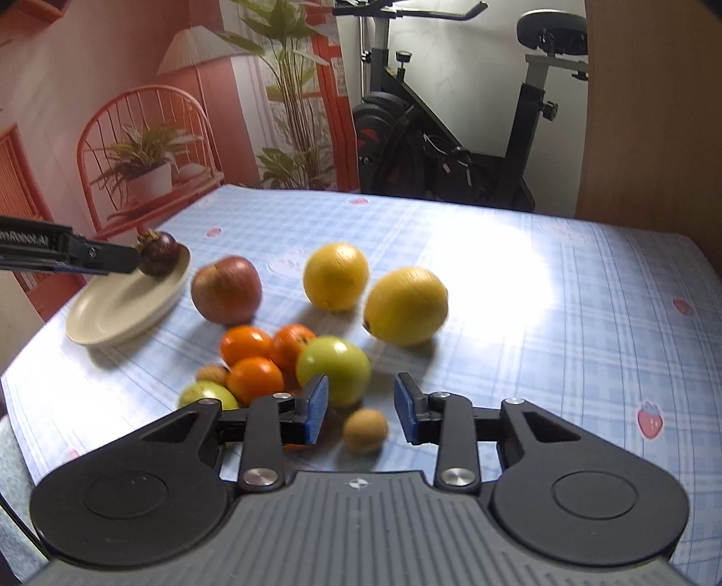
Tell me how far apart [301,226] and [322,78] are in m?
0.816

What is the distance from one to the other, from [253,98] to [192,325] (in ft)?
2.792

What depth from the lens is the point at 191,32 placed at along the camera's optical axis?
64.9 centimetres

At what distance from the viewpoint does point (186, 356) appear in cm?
27.7

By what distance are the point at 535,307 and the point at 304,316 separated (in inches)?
8.08

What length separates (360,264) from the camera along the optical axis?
27.5cm

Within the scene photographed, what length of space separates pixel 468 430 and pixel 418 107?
113.5cm

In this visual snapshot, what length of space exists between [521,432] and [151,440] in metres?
0.089

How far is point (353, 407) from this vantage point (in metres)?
0.219

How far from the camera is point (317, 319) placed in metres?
0.294

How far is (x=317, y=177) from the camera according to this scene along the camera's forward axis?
112.7cm

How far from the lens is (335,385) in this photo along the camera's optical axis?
0.196 metres

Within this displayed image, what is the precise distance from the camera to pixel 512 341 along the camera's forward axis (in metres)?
0.242

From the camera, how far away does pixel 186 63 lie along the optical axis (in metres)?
0.693

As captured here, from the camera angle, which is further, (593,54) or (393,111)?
(393,111)

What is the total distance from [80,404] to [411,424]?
334mm

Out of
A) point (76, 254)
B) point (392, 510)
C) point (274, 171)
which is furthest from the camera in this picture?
point (274, 171)

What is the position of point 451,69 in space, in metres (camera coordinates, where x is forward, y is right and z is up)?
(1.072, 0.380, 0.882)

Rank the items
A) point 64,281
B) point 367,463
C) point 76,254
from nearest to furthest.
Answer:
1. point 76,254
2. point 367,463
3. point 64,281

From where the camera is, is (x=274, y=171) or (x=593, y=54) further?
(x=274, y=171)

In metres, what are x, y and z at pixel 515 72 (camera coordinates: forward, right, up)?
(0.884, 0.558, 0.767)

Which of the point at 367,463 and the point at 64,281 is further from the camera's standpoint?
the point at 64,281

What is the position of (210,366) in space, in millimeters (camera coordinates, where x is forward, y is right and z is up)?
(227, -104, -52)
